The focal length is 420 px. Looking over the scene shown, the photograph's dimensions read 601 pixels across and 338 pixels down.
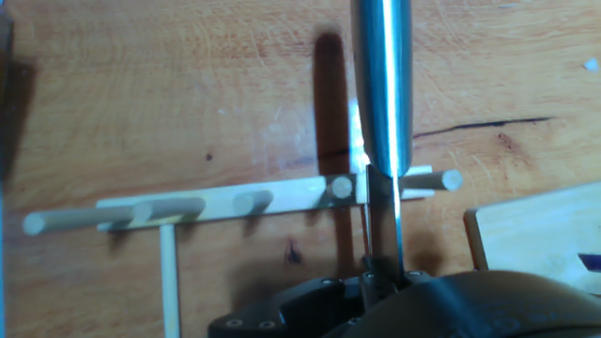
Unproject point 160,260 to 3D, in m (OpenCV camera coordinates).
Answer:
(-0.097, 0.059, 0.281)

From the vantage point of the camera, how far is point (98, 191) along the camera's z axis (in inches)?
11.22

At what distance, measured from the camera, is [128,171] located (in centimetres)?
28.6

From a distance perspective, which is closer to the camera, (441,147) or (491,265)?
(491,265)

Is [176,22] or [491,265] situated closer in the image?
[491,265]

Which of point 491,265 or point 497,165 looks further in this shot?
point 497,165

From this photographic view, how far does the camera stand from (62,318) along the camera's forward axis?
27.8 centimetres

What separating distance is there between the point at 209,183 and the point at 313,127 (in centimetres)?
7.9

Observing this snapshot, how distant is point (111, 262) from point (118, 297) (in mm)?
23

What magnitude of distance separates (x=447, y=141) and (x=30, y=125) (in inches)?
11.13

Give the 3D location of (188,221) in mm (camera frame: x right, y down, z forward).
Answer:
(-77, 33, 276)

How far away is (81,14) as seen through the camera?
0.295 meters

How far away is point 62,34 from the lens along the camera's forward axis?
0.294 metres

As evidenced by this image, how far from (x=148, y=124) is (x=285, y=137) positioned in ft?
0.307

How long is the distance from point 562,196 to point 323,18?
194mm

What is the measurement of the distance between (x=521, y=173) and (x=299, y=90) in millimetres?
160

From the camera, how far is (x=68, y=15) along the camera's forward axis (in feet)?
0.969

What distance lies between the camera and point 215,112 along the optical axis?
29.0 centimetres

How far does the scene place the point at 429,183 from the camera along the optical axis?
179 millimetres

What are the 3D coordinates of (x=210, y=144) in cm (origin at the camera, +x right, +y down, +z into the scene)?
(-6.5, -1.8, 28.8)

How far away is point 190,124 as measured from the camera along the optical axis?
0.289 meters
